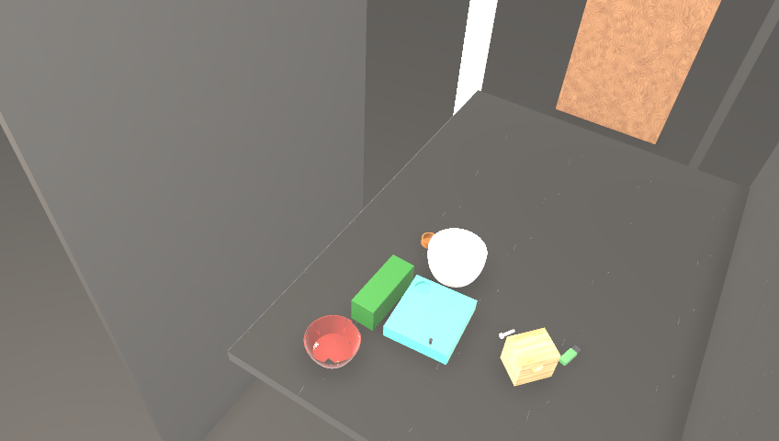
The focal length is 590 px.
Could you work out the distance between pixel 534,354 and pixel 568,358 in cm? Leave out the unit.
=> 9.2
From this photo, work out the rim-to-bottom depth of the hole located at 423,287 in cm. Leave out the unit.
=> 0.7
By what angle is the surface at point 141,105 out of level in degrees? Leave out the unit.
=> 90
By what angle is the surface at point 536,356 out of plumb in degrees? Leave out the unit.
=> 90
